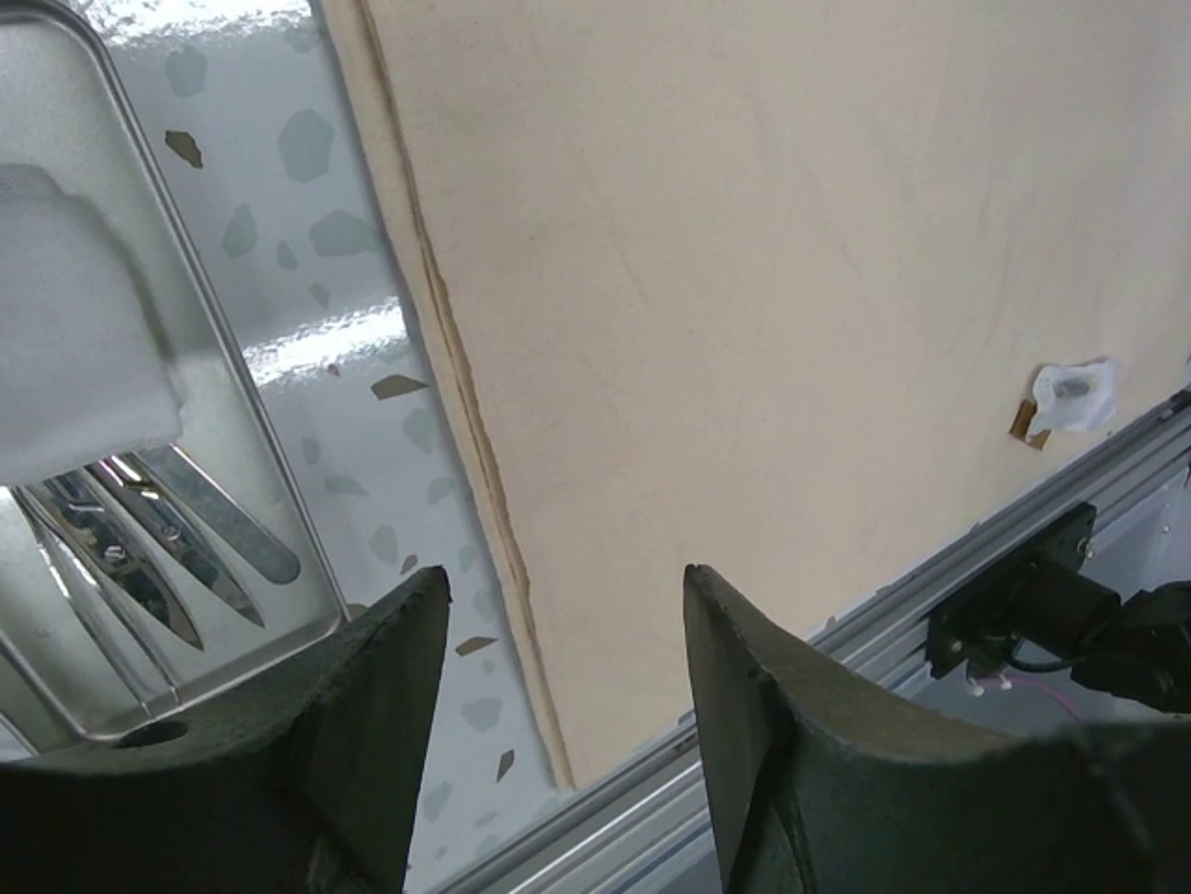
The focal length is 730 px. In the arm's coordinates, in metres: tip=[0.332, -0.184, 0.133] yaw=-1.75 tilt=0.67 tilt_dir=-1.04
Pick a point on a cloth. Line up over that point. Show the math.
Cloth: pixel (84, 382)
Spot straight below the gripper: (391, 397)
Error right in the picture ≈ -0.080 m
Error up in the picture ≈ 0.023 m
Picture right, in the arm's axes = (cos(yaw), sin(yaw)) = (cos(-1.75), sin(-1.75)) = (-0.178, -0.984)
Picture up, in the arm's axes = (-sin(yaw), cos(yaw)) = (0.984, -0.178)
Move = error right × picture right + error up × picture up = -0.080 × (-0.178, -0.984) + 0.023 × (0.984, -0.178) = (0.037, 0.075) m
Target = tip + move = (0.332, -0.184) + (0.037, 0.075) = (0.369, -0.109) m
Distance to move = √(0.037² + 0.075²) = 0.084 m
Lined up to begin with (within 0.02 m)? 0.084 ≥ 0.02, so no
